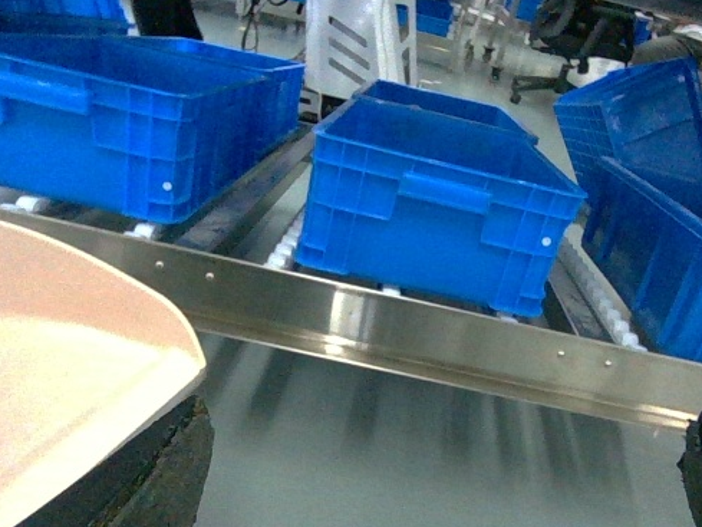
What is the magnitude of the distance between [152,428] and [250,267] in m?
0.546

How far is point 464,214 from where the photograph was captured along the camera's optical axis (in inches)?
26.04

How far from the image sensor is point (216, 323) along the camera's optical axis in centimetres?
66.2

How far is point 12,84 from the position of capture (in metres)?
0.670

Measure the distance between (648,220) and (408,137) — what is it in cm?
44.6

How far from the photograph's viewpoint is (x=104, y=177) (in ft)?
2.371

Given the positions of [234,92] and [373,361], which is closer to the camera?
[373,361]

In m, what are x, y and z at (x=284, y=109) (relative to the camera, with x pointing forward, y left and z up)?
(1.299, 0.144, 0.337)

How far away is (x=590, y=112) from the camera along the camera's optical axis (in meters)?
1.176

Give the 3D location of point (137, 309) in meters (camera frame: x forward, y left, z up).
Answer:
(0.281, 0.102, -0.022)

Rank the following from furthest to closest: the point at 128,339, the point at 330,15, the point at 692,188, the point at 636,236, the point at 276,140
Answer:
1. the point at 330,15
2. the point at 276,140
3. the point at 692,188
4. the point at 636,236
5. the point at 128,339

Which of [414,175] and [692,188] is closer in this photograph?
[414,175]

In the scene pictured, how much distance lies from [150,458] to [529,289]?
26.12 inches

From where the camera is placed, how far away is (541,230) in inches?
25.80

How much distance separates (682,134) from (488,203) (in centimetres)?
67.5

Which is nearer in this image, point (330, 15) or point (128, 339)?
point (128, 339)

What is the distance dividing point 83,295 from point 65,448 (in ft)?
0.276

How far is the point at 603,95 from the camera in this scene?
1.108 meters

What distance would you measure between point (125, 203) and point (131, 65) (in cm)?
49.1

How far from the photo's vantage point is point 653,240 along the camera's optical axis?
2.499 ft

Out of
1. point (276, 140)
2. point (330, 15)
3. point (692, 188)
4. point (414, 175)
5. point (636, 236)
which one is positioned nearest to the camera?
point (414, 175)

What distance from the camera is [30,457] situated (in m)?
0.227

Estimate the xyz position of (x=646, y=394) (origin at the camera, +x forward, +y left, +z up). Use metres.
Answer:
(0.647, -0.348, -0.154)
